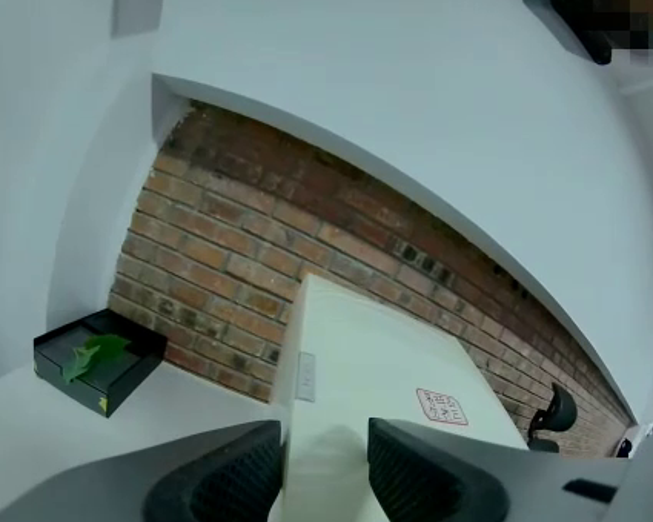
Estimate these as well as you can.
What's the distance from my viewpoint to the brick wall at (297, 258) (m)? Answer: Looks like 0.609 metres.
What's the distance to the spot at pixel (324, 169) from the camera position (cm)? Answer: Close to 62.2 centimetres.
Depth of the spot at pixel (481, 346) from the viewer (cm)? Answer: It's 70.0 centimetres away.
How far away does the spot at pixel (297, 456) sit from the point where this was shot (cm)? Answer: I'd estimate 7.7 centimetres.
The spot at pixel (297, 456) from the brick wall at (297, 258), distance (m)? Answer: My estimate is 0.543 metres.
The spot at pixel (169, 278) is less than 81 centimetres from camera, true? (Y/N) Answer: Y
